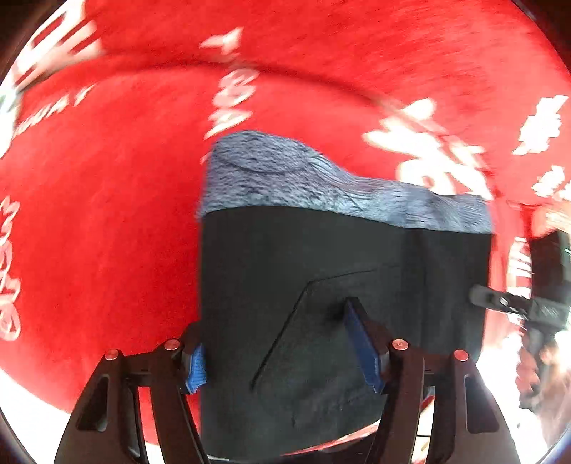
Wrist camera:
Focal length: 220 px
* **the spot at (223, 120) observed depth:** 177mm
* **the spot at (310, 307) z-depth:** 111mm
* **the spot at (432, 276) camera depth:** 152mm
